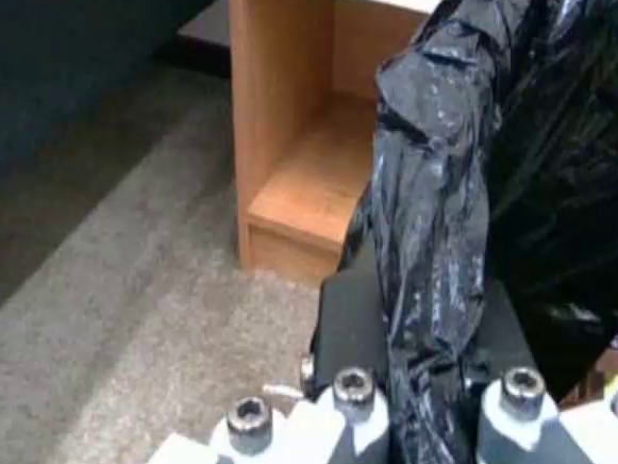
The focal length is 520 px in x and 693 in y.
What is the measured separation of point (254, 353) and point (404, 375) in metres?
0.50

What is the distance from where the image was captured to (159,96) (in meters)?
0.97

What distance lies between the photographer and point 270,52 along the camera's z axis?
0.61 metres

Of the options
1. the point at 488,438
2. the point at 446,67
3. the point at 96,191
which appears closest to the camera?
the point at 488,438

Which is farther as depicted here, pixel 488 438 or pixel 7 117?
pixel 7 117

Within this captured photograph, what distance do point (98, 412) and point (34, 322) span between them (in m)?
0.14

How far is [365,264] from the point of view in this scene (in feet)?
0.41

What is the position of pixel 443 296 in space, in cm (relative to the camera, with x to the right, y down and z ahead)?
(2.7, 1.0, 10.1)

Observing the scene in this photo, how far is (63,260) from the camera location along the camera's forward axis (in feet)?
2.22

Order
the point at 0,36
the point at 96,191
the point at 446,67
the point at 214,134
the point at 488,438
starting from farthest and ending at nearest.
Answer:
1. the point at 214,134
2. the point at 96,191
3. the point at 0,36
4. the point at 446,67
5. the point at 488,438

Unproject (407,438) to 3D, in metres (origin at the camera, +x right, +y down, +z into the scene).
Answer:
(0.018, 0.028, 0.090)

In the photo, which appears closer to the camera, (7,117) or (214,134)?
(7,117)

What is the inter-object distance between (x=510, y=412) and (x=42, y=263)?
27.18 inches

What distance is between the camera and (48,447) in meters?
0.50

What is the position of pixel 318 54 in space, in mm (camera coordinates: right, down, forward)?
(16, -194, 771)

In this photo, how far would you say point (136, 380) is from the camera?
1.824 feet

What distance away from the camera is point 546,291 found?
20.8cm

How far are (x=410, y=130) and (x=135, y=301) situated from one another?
56.7 cm

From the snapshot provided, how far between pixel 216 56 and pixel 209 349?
1.872 feet

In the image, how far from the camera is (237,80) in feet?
1.87

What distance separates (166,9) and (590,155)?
0.54 meters

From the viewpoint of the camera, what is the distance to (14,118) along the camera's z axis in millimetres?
442

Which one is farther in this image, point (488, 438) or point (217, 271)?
point (217, 271)
